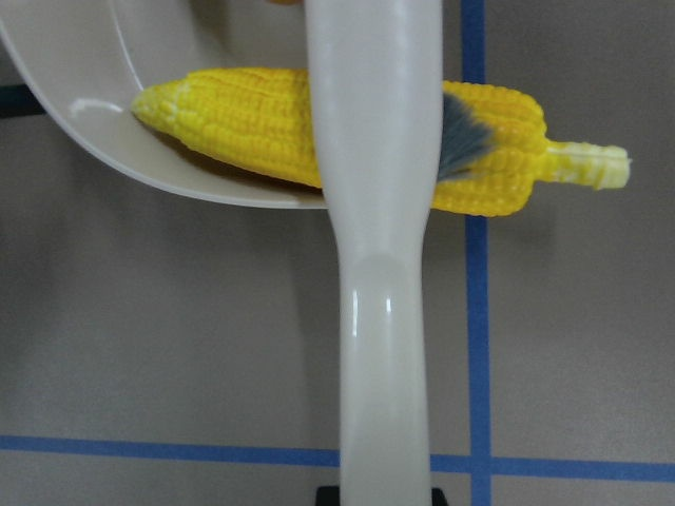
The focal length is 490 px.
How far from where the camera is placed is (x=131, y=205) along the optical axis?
0.26 m

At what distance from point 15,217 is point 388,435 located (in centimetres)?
25.7

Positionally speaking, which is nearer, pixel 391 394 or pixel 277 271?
pixel 391 394

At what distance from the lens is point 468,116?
0.542 ft

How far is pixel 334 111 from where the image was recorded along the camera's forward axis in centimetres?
13.8

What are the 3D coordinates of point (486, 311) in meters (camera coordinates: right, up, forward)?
(0.072, -0.029, 0.239)

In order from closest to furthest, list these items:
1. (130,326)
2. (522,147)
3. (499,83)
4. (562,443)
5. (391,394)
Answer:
(391,394) < (522,147) < (499,83) < (562,443) < (130,326)

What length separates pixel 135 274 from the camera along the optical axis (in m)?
0.27

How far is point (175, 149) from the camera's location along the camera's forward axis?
213mm

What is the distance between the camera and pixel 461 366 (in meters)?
0.25

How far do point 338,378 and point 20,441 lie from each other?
0.21 metres

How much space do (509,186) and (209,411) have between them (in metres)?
0.20

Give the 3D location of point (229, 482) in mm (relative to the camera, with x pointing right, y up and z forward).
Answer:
(-63, -134, 283)

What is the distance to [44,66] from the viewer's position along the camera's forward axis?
0.646ft

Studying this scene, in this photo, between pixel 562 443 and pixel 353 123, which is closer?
pixel 353 123

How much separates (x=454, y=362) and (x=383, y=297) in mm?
131

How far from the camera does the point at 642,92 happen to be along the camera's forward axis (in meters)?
0.21

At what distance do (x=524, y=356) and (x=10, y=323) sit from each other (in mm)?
292

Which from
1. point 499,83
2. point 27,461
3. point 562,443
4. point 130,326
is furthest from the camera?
point 27,461

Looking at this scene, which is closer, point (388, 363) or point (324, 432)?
point (388, 363)

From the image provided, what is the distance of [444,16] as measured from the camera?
0.22 meters

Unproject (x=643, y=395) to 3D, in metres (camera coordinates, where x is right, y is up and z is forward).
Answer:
(0.146, -0.069, 0.232)

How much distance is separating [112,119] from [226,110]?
0.06m
